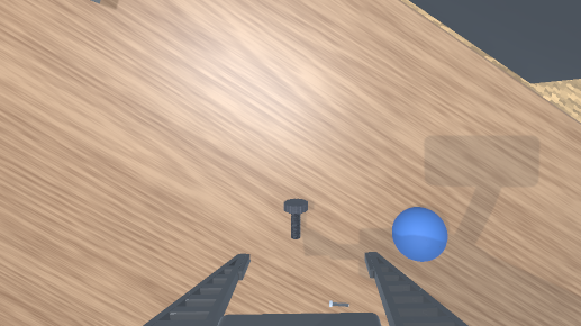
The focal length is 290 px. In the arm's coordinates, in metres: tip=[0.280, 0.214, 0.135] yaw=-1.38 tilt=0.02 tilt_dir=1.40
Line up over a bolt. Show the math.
Bolt: pixel (296, 211)
Spot straight below the gripper: (312, 209)
Error right in the picture: about -0.011 m
Error up in the picture: about 0.005 m
Picture right, in the arm's axes = (cos(yaw), sin(yaw)) = (cos(-1.38), sin(-1.38)) = (0.190, -0.982)
Picture up, in the arm's axes = (-sin(yaw), cos(yaw)) = (0.982, 0.190)
Move = error right * picture right + error up * picture up = -0.011 * (0.190, -0.982) + 0.005 * (0.982, 0.190) = (0.003, 0.012) m
Goal = tip + move = (0.280, 0.214) + (0.003, 0.012) = (0.283, 0.226) m
Distance to move = sqrt(0.003^2 + 0.012^2) = 0.012 m
Lined up before the move (within 0.02 m)? 0.012 < 0.02, so yes
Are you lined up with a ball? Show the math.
Ball: pixel (419, 234)
Spot straight below the gripper: (312, 209)
Error right in the picture: about 0.077 m
Error up in the picture: about -0.005 m
Picture right, in the arm's axes = (cos(yaw), sin(yaw)) = (cos(-1.38), sin(-1.38)) = (0.190, -0.982)
Picture up, in the arm's axes = (-sin(yaw), cos(yaw)) = (0.982, 0.190)
Move = error right * picture right + error up * picture up = 0.077 * (0.190, -0.982) + (-0.005) * (0.982, 0.190) = (0.010, -0.077) m
Goal = tip + move = (0.280, 0.214) + (0.010, -0.077) = (0.290, 0.137) m
Distance to move = sqrt(0.010^2 + (-0.077)^2) = 0.078 m
Lined up (within 0.02 m)? 0.078 >= 0.02, so no
